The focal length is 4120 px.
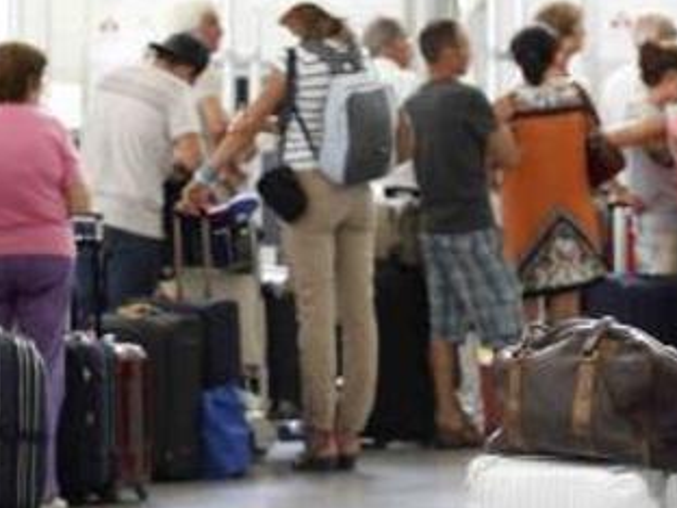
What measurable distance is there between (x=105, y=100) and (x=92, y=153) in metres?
0.21

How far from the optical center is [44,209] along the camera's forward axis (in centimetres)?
1374

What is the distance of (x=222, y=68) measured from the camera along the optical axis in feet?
85.8

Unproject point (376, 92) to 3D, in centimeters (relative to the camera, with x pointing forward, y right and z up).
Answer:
(1544, 14, 61)

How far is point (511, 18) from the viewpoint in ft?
83.4

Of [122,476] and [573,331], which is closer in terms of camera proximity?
[573,331]

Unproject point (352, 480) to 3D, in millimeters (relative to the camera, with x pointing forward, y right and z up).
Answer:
(15456, 53, -851)

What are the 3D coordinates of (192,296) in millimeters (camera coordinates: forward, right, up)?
(16259, -579, -167)

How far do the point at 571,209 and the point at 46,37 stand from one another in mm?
11332

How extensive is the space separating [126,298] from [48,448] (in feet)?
6.95

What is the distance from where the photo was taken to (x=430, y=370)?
16.7m

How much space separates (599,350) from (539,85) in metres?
8.39

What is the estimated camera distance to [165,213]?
1588 cm

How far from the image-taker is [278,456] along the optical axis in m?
16.5

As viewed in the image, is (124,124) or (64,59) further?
(64,59)

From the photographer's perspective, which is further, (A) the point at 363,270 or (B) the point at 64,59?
(B) the point at 64,59

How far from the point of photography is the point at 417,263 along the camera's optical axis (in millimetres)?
16741

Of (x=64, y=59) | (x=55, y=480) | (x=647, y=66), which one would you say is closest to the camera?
(x=55, y=480)

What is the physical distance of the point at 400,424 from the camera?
16865 mm

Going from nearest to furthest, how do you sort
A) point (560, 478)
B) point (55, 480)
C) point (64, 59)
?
point (560, 478) → point (55, 480) → point (64, 59)

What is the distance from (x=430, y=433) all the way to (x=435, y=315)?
74 centimetres

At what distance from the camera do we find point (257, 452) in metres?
16.5

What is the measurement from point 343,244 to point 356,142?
0.57 meters
